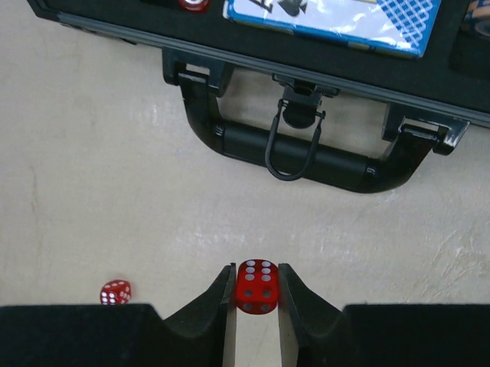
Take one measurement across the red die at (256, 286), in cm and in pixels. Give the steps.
Actual size ≈ 2.2 cm
Opposite edges: (256, 259), (256, 314)
Size in the image = 314 - 259 = 55 px
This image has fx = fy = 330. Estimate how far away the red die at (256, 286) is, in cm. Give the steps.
Distance = focal length × actual size / size in the image = 330 × 2.2 / 55 = 13.2 cm
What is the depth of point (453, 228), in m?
0.214
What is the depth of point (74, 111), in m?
0.251
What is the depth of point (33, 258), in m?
0.292
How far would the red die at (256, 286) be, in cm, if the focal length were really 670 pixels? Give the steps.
Distance = focal length × actual size / size in the image = 670 × 2.2 / 55 = 26.8 cm
